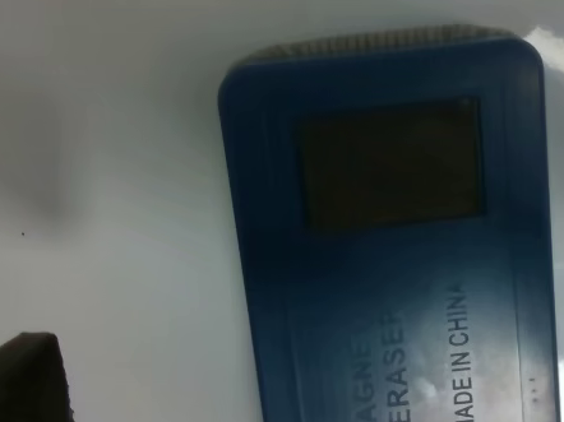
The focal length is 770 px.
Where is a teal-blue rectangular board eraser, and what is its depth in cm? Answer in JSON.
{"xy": [397, 286], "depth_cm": 12.9}
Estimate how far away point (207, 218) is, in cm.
15.1
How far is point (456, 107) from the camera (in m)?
0.123
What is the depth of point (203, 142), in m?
0.148
